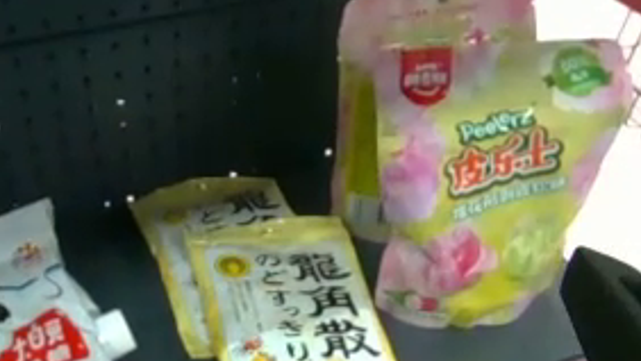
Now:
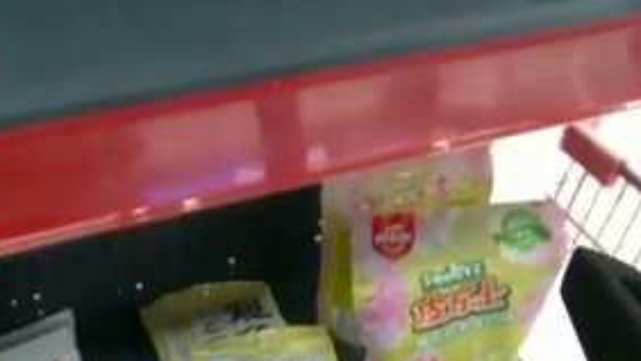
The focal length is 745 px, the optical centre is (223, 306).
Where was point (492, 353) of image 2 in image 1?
[538, 228]
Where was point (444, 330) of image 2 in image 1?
[484, 197]
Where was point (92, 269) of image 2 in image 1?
[72, 148]
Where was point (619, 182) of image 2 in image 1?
out of view
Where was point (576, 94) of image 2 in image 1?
out of view
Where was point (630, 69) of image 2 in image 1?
out of view
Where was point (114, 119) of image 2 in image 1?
out of view
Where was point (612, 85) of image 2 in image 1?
out of view
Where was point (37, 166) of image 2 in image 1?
out of view
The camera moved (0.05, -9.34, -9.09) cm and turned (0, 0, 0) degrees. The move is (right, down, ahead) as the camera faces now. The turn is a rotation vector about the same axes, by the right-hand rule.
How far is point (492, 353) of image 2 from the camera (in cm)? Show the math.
In image 1: (538, 228)
Lens distortion: small
Corrected for the turn = (538, 228) rotated by (0, 0, 0) degrees = (538, 228)
Disparity in y = 228 - 353 = -125 px
Pixels from centre = 228 - 306 = -78 px
Depth = (focal length × move down - pixels from centre × move ahead) / disparity = (745 × (-9.34) - (-78) × (-9.09)) / (-125) = (-6958.3 - 709.02) / (-125) = -7667.32 / (-125) = 61.3 cm
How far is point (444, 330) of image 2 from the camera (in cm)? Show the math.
In image 1: (484, 197)
Lens distortion: small
Corrected for the turn = (484, 197) rotated by (0, 0, 0) degrees = (484, 197)
Disparity in y = 197 - 330 = -133 px
Pixels from centre = 197 - 306 = -109 px
Depth = (focal length × move down - pixels from centre × move ahead) / disparity = (745 × (-9.34) - (-109) × (-9.09)) / (-133) = (-6958.3 - 990.81) / (-133) = -7949.11 / (-133) = 59.8 cm
